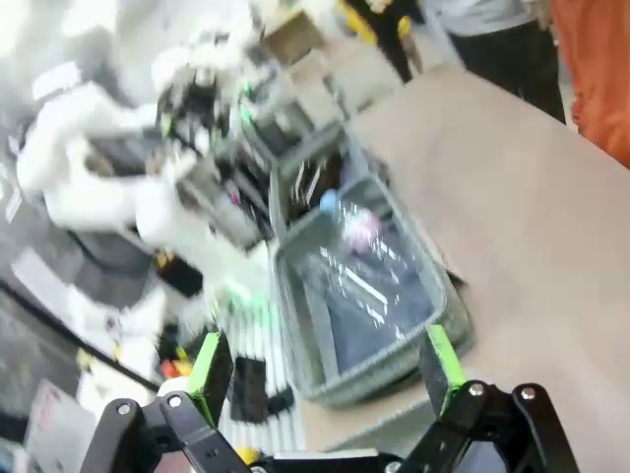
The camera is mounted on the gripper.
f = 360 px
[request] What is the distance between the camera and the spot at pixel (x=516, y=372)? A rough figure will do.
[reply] 0.33 m
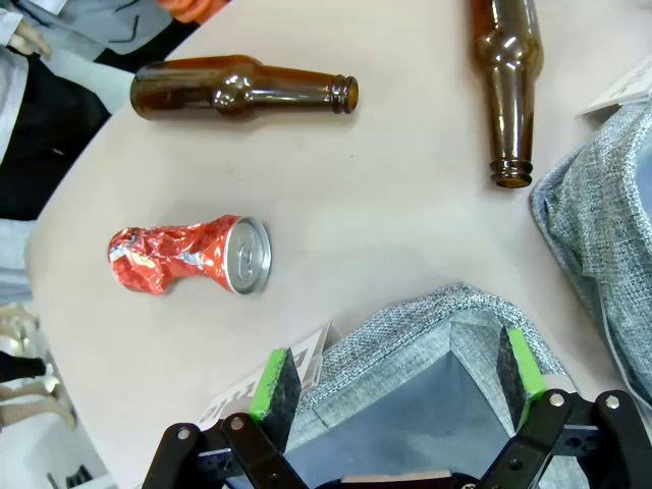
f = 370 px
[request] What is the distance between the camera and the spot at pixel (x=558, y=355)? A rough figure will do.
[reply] 0.20 m
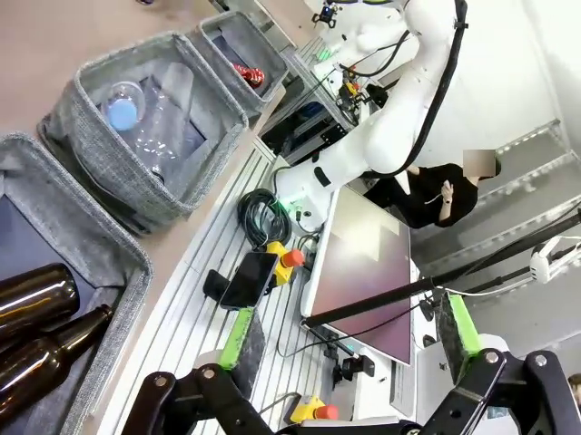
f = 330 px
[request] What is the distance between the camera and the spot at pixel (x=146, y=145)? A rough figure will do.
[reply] 0.38 m
